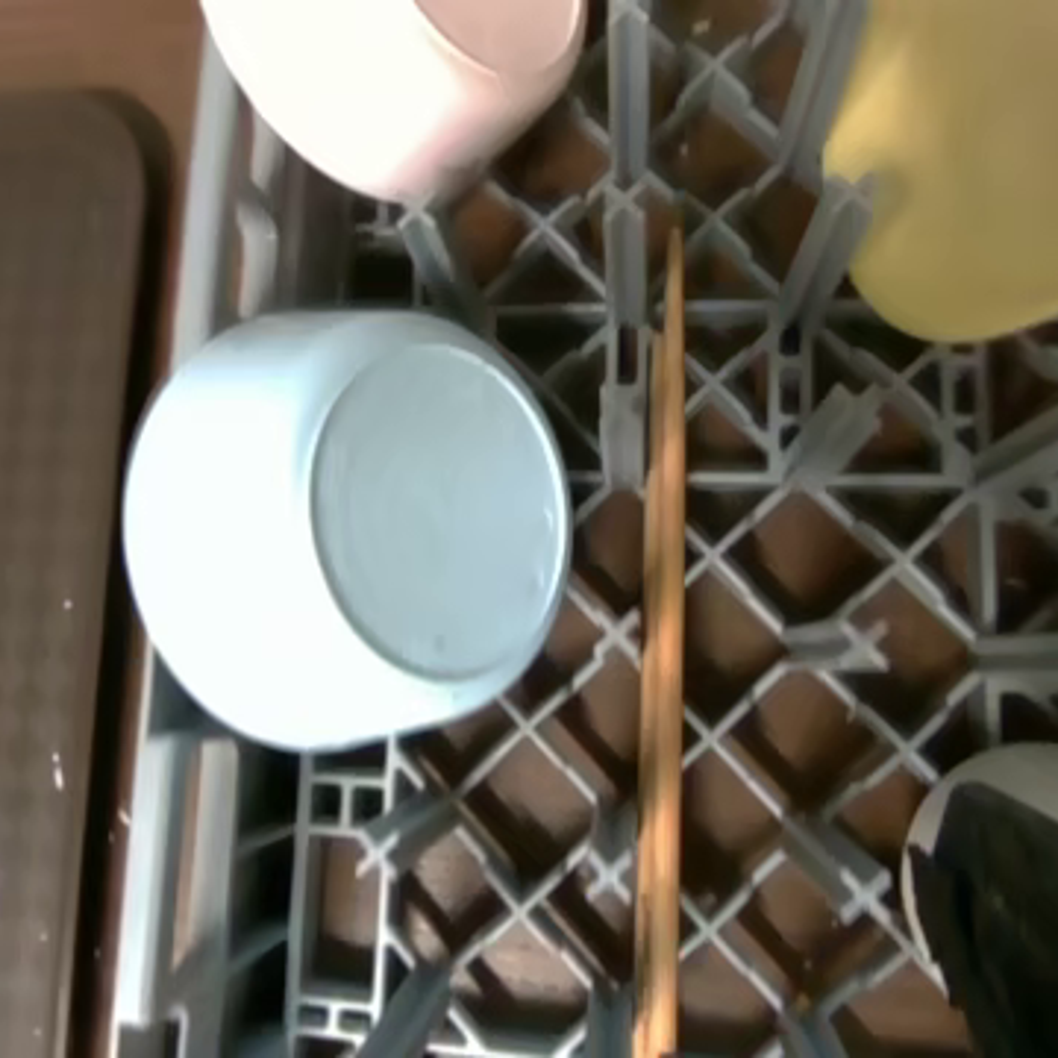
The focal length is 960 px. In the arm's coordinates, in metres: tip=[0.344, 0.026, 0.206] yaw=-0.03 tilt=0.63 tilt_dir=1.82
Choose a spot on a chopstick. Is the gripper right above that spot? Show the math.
Chopstick: pixel (662, 592)
Spot straight below the gripper: (574, 750)
Gap right in the image ≈ 0.028 m
Gap up in the image ≈ 0.047 m
Image right, in the arm's axes = (cos(yaw), sin(yaw)) = (cos(-0.03), sin(-0.03)) = (1.000, -0.030)
Image up, in the arm's axes = (-sin(yaw), cos(yaw)) = (0.030, 1.000)
Move = gap right × image right + gap up × image up = 0.028 × (1.000, -0.030) + 0.047 × (0.030, 1.000) = (0.029, 0.046) m
Goal = tip + move = (0.344, 0.026) + (0.029, 0.046) = (0.373, 0.072) m
Distance to move = √(0.029² + 0.046²) = 0.054 m
Lined up (within 0.02 m)? 0.054 ≥ 0.02, so no
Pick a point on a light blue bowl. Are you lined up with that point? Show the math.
Light blue bowl: pixel (365, 530)
Spot straight below the gripper: (574, 750)
Gap right in the image ≈ -0.039 m
Gap up in the image ≈ 0.053 m
Image right, in the arm's axes = (cos(yaw), sin(yaw)) = (cos(-0.03), sin(-0.03)) = (1.000, -0.030)
Image up, in the arm's axes = (-sin(yaw), cos(yaw)) = (0.030, 1.000)
Move = gap right × image right + gap up × image up = -0.039 × (1.000, -0.030) + 0.053 × (0.030, 1.000) = (-0.037, 0.054) m
Goal = tip + move = (0.344, 0.026) + (-0.037, 0.054) = (0.307, 0.080) m
Distance to move = √((-0.037)² + 0.054²) = 0.065 m
Lined up (within 0.02 m)? 0.065 ≥ 0.02, so no
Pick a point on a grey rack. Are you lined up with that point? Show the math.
Grey rack: pixel (833, 592)
Spot straight below the gripper: (574, 750)
Gap right in the image ≈ 0.080 m
Gap up in the image ≈ 0.049 m
Image right, in the arm's axes = (cos(yaw), sin(yaw)) = (cos(-0.03), sin(-0.03)) = (1.000, -0.030)
Image up, in the arm's axes = (-sin(yaw), cos(yaw)) = (0.030, 1.000)
Move = gap right × image right + gap up × image up = 0.080 × (1.000, -0.030) + 0.049 × (0.030, 1.000) = (0.081, 0.047) m
Goal = tip + move = (0.344, 0.026) + (0.081, 0.047) = (0.425, 0.073) m
Distance to move = √(0.081² + 0.047²) = 0.094 m
Lined up (within 0.02 m)? 0.094 ≥ 0.02, so no
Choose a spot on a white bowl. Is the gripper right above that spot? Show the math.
White bowl: pixel (395, 74)
Spot straight below the gripper: (574, 750)
Gap right in the image ≈ -0.036 m
Gap up in the image ≈ 0.170 m
Image right, in the arm's axes = (cos(yaw), sin(yaw)) = (cos(-0.03), sin(-0.03)) = (1.000, -0.030)
Image up, in the arm's axes = (-sin(yaw), cos(yaw)) = (0.030, 1.000)
Move = gap right × image right + gap up × image up = -0.036 × (1.000, -0.030) + 0.170 × (0.030, 1.000) = (-0.031, 0.171) m
Goal = tip + move = (0.344, 0.026) + (-0.031, 0.171) = (0.313, 0.197) m
Distance to move = √((-0.031)² + 0.171²) = 0.174 m
Lined up (within 0.02 m)? 0.174 ≥ 0.02, so no
